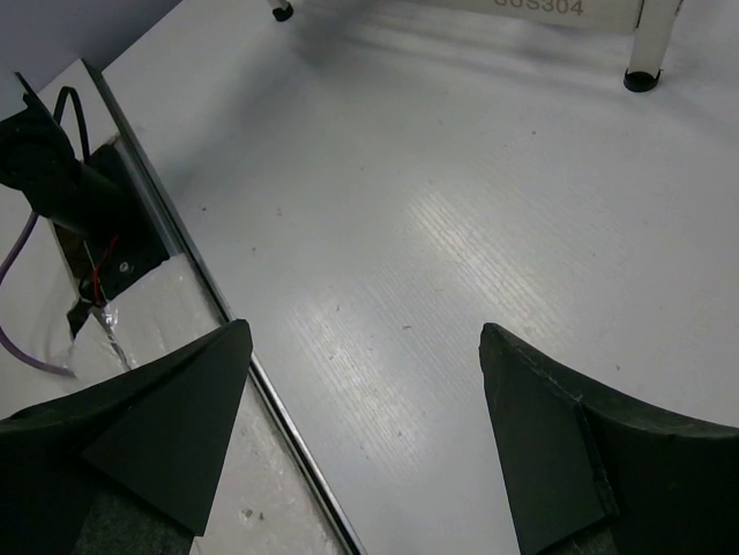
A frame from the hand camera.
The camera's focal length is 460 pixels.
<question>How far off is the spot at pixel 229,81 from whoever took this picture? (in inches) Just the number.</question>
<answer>19.7</answer>
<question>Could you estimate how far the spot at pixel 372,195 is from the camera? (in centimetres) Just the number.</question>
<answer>38.2</answer>
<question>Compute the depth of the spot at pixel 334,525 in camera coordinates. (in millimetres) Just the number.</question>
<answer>299</answer>
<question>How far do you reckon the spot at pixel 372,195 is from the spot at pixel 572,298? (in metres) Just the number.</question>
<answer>0.177</answer>
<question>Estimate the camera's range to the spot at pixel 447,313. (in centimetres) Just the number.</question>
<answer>32.4</answer>
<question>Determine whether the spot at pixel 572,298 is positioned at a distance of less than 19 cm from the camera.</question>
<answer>No</answer>
